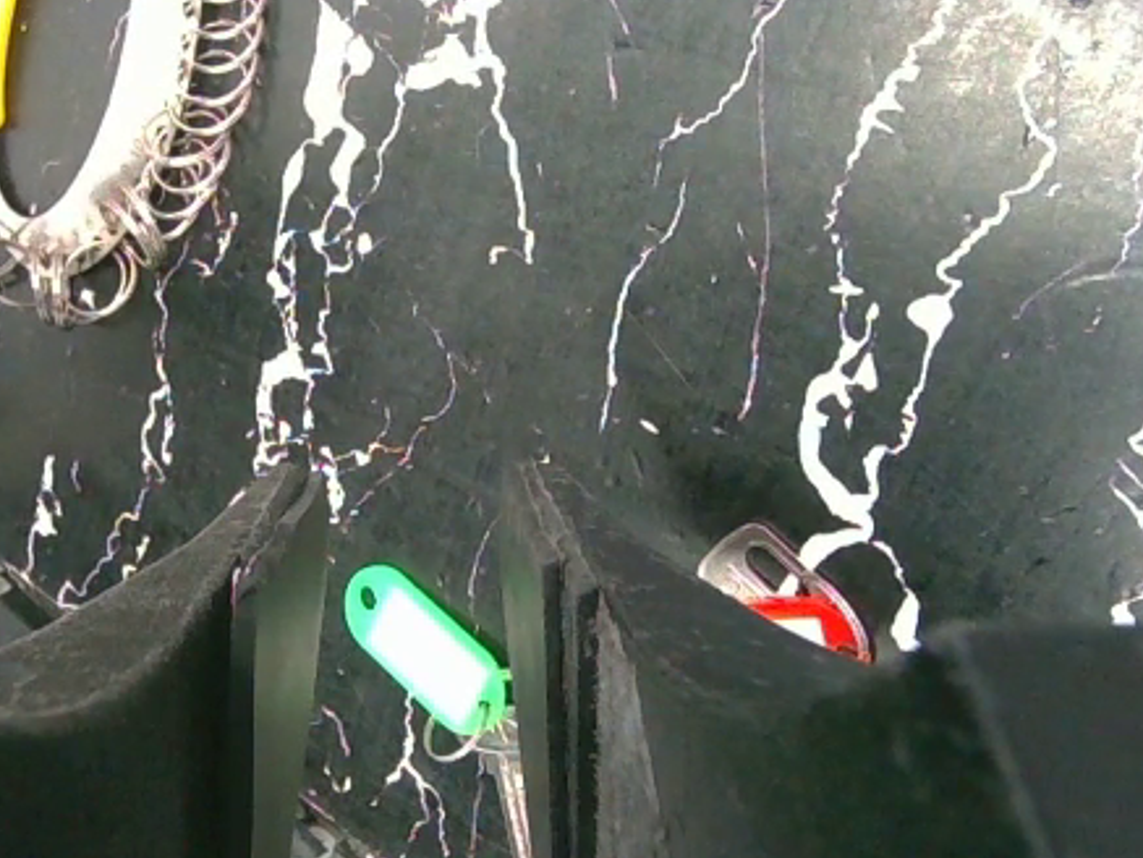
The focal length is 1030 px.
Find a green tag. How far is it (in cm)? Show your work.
Position in the image: (396, 623)
Endpoints: (351, 579), (499, 720)
Size in pixels = √((499 - 351)² + (720 - 579)²) = 204 px
Physical size ≈ 4.8 cm
Distance = focal length × physical size / size in pixels = 1030 × 4.8 / 204 = 24.2 cm
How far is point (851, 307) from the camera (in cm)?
18.8
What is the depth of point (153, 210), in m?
0.272
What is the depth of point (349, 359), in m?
0.248
